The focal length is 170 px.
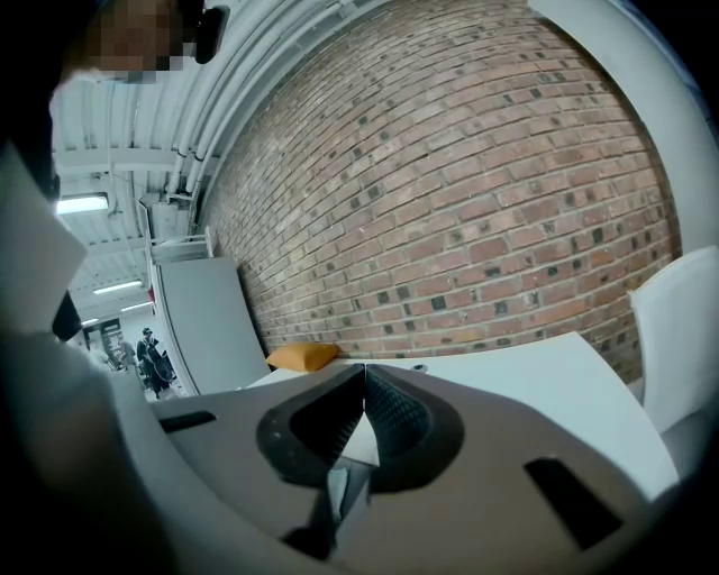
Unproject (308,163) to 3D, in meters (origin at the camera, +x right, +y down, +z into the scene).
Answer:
(-0.235, -0.534, 0.638)

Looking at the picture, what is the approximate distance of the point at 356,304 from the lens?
64.8 centimetres

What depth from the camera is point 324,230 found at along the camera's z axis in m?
0.660

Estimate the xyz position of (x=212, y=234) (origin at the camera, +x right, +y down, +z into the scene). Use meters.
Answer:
(-1.579, -0.535, 1.423)

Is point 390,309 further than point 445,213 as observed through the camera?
Yes

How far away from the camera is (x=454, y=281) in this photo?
459 mm

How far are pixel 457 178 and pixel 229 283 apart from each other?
1.325m

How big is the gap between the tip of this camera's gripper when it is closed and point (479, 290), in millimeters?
470

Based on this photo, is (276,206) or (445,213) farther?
(276,206)

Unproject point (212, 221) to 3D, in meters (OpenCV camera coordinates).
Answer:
(-1.566, -0.661, 1.389)

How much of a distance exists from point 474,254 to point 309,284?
2.153ft

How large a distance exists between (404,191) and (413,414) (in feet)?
1.804

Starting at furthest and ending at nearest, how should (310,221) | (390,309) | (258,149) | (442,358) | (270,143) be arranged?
(258,149)
(270,143)
(310,221)
(390,309)
(442,358)

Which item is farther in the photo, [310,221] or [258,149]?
[258,149]

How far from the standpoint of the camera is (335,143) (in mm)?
556

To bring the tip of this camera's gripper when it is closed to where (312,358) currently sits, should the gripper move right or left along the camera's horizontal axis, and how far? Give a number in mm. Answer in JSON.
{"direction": "left", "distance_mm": 188}

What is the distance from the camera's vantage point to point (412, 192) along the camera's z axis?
1.530ft

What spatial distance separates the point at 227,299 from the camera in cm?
93.5

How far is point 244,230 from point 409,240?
3.647 feet

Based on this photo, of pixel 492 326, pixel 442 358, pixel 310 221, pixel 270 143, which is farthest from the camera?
pixel 270 143

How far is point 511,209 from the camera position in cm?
34.2

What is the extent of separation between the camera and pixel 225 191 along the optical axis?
1.141 meters

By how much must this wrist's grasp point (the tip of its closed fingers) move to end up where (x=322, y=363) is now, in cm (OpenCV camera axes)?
(-15.7, 28.1, 56.4)

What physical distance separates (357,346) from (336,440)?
63.4 centimetres

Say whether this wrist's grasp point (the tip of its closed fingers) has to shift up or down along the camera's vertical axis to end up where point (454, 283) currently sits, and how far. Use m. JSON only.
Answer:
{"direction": "up", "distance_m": 0.056}

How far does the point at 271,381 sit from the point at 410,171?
100.6 centimetres

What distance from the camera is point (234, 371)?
0.840m
